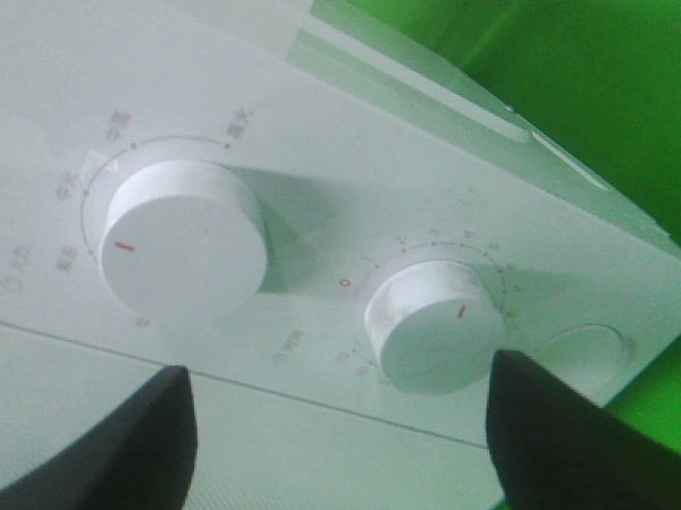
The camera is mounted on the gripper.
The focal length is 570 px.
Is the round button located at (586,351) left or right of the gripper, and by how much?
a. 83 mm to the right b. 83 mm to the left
a
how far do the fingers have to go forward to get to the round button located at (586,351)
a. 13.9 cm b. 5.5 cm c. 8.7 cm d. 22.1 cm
b
